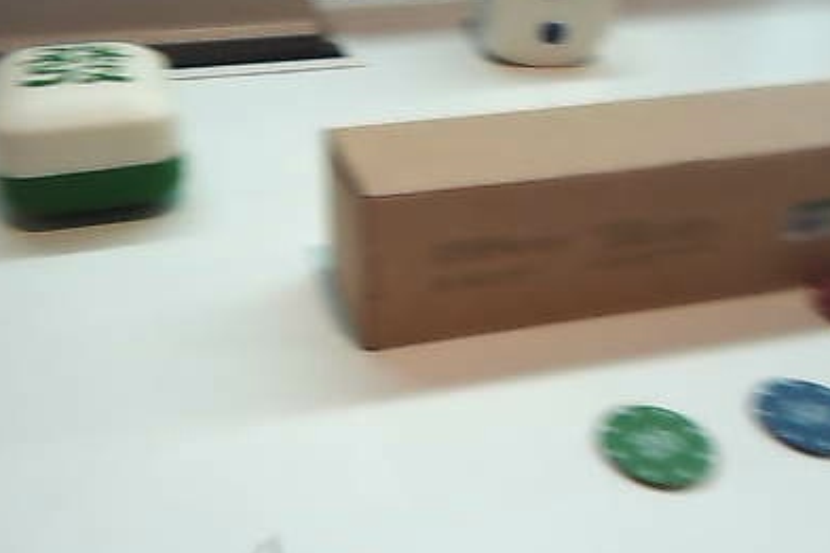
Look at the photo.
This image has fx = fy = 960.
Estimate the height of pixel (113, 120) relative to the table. 52 mm
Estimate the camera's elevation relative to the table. 229 mm
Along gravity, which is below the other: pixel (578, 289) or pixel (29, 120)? pixel (578, 289)
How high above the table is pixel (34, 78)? 62 mm
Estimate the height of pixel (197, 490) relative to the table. 0 mm
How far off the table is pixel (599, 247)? 33 mm
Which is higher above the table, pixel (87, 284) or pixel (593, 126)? pixel (593, 126)
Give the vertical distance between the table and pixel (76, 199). 16 mm
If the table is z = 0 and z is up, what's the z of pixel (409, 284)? 28 mm
